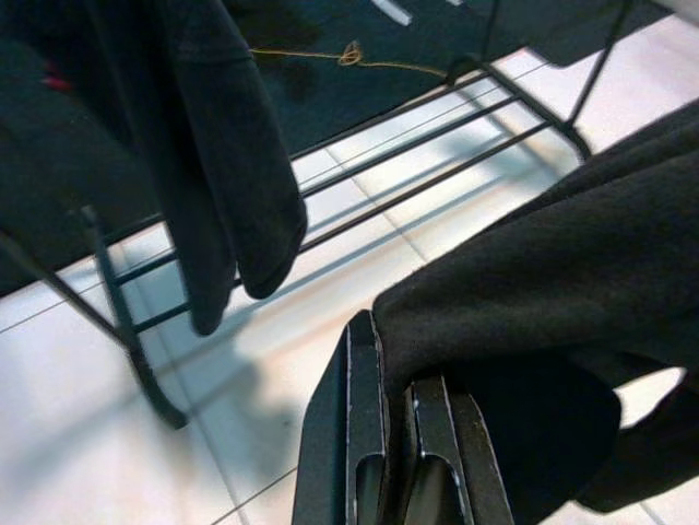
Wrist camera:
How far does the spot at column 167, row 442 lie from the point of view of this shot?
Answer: About 79.5cm
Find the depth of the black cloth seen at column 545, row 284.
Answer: About 7.8cm
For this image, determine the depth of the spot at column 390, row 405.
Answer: About 8.0cm
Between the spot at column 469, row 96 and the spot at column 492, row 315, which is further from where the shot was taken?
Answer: The spot at column 469, row 96
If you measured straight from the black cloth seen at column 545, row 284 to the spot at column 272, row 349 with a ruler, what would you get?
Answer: About 83.8cm
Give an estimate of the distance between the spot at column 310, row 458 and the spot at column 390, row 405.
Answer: About 1.8cm
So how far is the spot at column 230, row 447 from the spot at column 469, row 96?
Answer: About 105.4cm
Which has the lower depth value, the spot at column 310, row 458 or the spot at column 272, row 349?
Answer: The spot at column 310, row 458
